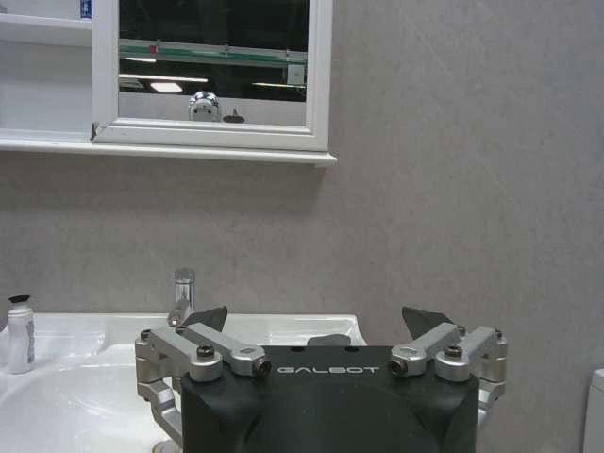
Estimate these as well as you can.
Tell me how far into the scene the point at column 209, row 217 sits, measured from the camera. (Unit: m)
Roughly 0.886 meters from the viewpoint.
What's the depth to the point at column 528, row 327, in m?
The point at column 528, row 327 sits about 0.996 meters away.
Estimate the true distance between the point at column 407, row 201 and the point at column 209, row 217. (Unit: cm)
It's about 49.1 centimeters.
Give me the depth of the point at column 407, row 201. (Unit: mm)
It's roughly 934 millimeters from the lens.
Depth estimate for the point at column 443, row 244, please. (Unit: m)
That's 0.953 meters.
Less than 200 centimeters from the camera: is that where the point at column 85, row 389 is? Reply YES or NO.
YES.
